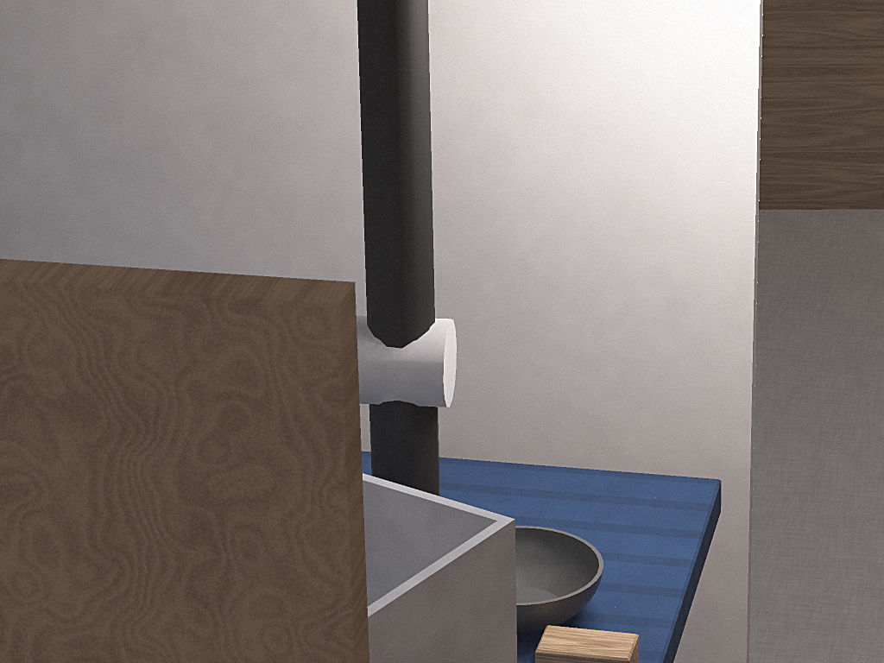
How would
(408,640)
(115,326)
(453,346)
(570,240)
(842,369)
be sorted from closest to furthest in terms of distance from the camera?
(115,326) < (408,640) < (453,346) < (570,240) < (842,369)

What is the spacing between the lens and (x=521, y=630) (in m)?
1.92

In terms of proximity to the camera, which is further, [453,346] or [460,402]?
[460,402]

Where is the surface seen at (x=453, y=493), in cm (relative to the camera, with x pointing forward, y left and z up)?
(213.9, -0.9, -12.1)

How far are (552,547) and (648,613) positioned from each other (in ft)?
0.28

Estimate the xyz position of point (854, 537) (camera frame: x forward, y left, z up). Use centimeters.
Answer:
(338.3, -48.8, -24.4)

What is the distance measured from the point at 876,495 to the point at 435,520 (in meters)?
1.93

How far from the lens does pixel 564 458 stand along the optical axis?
228.4 centimetres

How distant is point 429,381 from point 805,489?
1628 millimetres

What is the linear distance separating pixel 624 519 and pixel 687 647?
269 millimetres

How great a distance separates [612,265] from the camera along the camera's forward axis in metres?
2.21

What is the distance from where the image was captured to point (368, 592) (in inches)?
66.52

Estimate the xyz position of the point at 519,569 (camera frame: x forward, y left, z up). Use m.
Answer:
(1.999, -0.054, -0.166)

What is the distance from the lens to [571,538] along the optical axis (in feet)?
6.51

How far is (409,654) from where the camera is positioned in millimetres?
1550

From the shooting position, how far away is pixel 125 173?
2.27m

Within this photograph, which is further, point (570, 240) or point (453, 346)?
point (570, 240)

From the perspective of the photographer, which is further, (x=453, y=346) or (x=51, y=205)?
(x=51, y=205)

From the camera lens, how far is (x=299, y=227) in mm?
2258

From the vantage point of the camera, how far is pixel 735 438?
224.3cm

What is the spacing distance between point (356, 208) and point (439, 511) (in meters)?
0.64

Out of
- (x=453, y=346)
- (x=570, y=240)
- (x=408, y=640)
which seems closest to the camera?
(x=408, y=640)

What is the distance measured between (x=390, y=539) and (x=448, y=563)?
10.7cm
